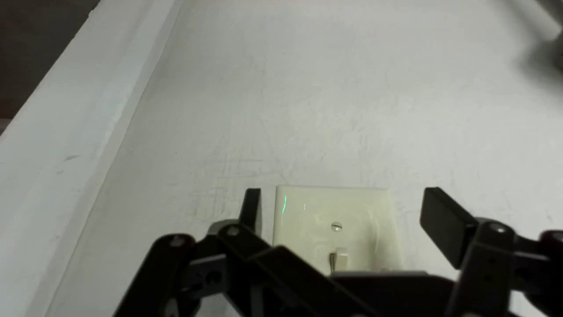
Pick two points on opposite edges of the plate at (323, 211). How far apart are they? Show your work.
True span ≈ 7.9 cm
Opposite edges: (273, 228), (397, 233)
Span in the image = √((397 − 273)² + (233 − 228)²) = 124 px
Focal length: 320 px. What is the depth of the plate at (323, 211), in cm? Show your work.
Depth = focal length × true span / span in the image = 320 × 7.9 / 124 = 20.4 cm
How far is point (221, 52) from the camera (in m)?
0.320
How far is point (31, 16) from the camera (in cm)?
124.1
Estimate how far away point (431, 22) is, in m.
0.356
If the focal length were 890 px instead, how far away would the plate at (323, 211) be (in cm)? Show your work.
Depth = focal length × true span / span in the image = 890 × 7.9 / 124 = 56.7 cm
